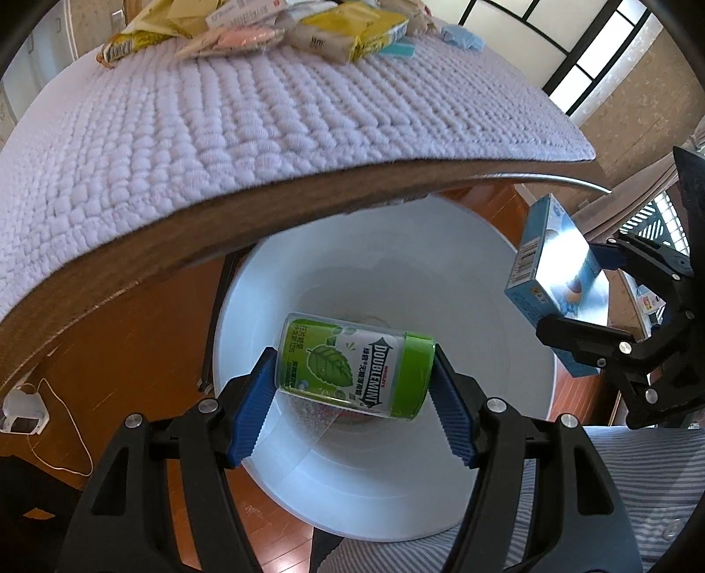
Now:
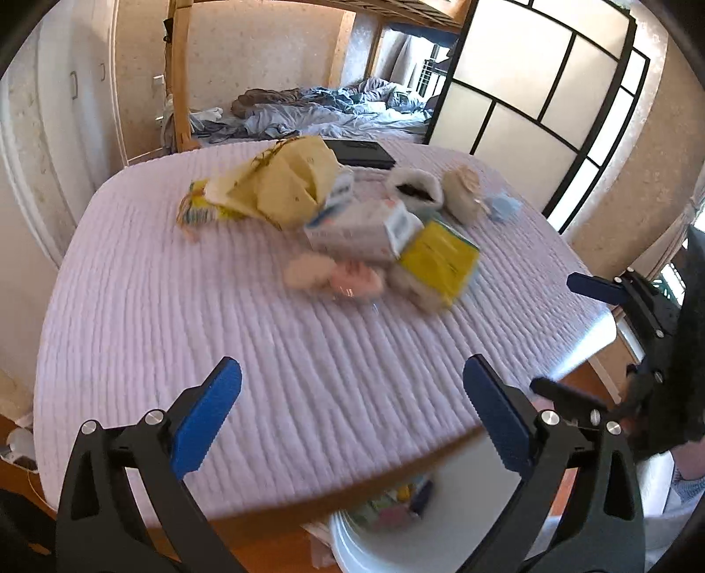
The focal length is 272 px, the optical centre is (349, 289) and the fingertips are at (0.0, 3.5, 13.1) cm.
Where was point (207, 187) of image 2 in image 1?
[128, 25]
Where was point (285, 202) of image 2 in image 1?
[190, 6]
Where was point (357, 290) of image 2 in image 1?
[246, 41]
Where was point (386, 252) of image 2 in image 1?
[279, 4]
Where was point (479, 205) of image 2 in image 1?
[422, 14]
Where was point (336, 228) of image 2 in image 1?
[232, 2]
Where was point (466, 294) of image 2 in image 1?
[395, 59]
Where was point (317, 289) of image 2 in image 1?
[205, 51]
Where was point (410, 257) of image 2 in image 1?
[316, 18]
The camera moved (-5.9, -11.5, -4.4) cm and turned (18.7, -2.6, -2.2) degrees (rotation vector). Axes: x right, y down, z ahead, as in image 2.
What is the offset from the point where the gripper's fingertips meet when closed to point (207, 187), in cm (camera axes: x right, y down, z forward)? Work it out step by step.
Match in image 1: (128, 25)
Lens distortion: too large to triangulate
Estimated depth ~ 20.4 cm
Right of the camera ~ -12.5 cm
Down from the camera ~ -9.0 cm
Offset = (right, down, depth) - fingertips = (-12.5, -9.0, 20.4) - (0.0, 3.5, 13.1) = (-12.5, -12.5, 7.3) cm
Would the fingertips close on that exact spot? no
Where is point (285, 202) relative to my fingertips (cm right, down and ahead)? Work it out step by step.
Match in image 1: (190, 6)
Lens distortion: too large to triangulate
Estimated depth ~ 19.9 cm
Right of the camera ~ -5.0 cm
Down from the camera ~ -6.7 cm
Offset = (right, down, depth) - fingertips = (-5.0, -6.7, 19.9) - (0.0, 3.5, 13.1) = (-5.0, -10.2, 6.8) cm
Would the fingertips close on that exact spot? no
